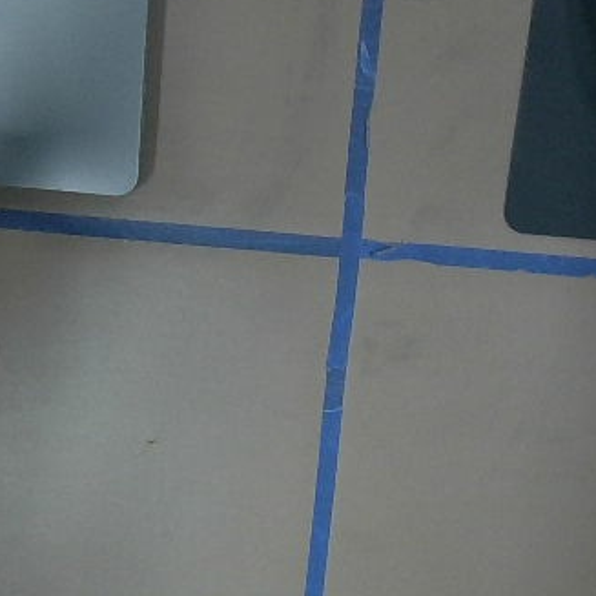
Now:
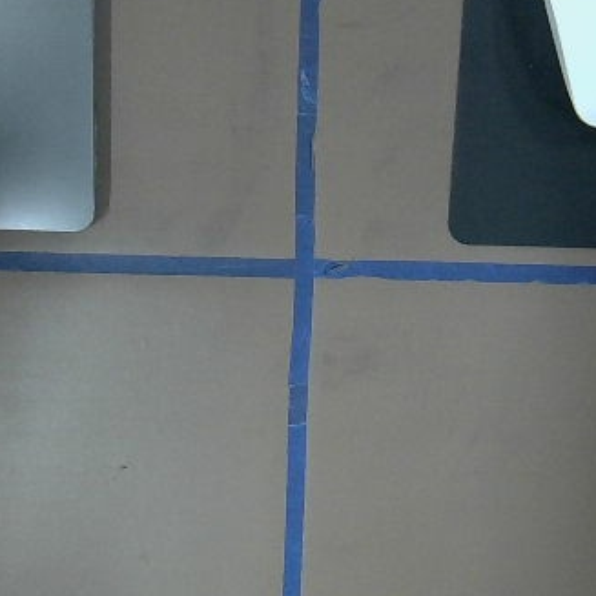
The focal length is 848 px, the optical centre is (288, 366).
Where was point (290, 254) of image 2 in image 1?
[337, 232]
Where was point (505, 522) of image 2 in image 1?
[541, 524]
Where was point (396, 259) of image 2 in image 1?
[446, 245]
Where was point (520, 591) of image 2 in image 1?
out of view
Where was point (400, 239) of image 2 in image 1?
[452, 224]
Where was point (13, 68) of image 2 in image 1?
[63, 22]
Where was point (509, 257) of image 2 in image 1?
[565, 250]
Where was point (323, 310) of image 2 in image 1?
[367, 293]
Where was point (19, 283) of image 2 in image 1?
[55, 246]
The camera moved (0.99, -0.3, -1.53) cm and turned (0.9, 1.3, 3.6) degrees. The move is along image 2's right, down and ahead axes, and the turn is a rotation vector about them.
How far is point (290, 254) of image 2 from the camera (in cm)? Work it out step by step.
Same point in image 1: (337, 232)
Lens distortion: small
Without the rotation = (337, 232) rotated by (-0.9, -1.3, -3.6) degrees = (310, 244)
Disparity in x = 310 - 290 = 20 px
Pixels from centre = 310 - 288 = 22 px
Depth = (focal length * move right - pixels from centre * move ahead) / disparity = (848 * 0.99 - 22 * (-1.53)) / 20 = (839.52 - (-33.66)) / 20 = 873.18 / 20 = 43.7 cm
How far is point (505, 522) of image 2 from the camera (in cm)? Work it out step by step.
Same point in image 1: (541, 524)
Lens distortion: small
Without the rotation = (541, 524) rotated by (-0.9, -1.3, -3.6) degrees = (531, 521)
Disparity in x = 531 - 505 = 26 px
Pixels from centre = 531 - 288 = 243 px
Depth = (focal length * move right - pixels from centre * move ahead) / disparity = (848 * 0.99 - 243 * (-1.53)) / 26 = (839.52 - (-371.79)) / 26 = 1211.31 / 26 = 46.6 cm
